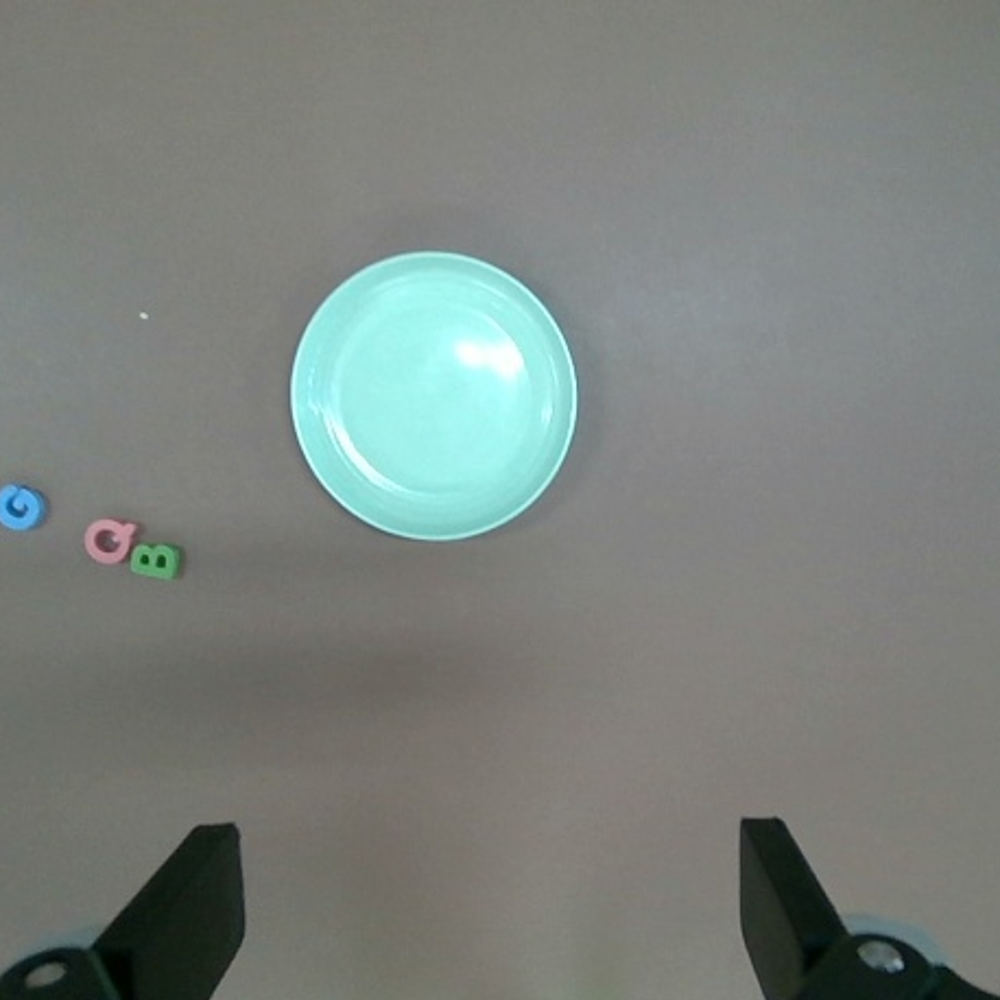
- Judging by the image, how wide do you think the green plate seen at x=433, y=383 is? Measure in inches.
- 7.8 in
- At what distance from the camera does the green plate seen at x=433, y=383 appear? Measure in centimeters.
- 61.0 cm
